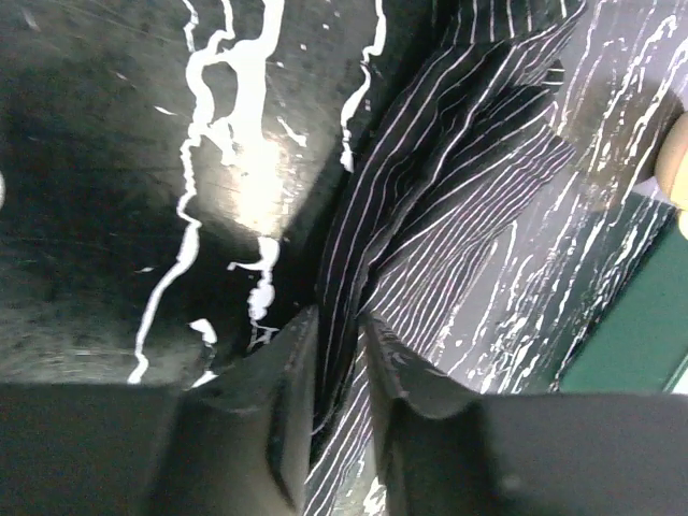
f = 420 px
Range to pixel column 329, row 26? Use centimeters. -> 11.0 cm.
How far off is pixel column 119, row 153 from whoever took this picture? Use centimeters. -> 9.0 cm.
Distance between pixel column 611, row 368 and pixel column 329, row 26 please
Use centimeters. -> 46.7 cm.
Between pixel column 288, row 217 and pixel column 212, row 126, what's closest to the camera? -> Pixel column 212, row 126.
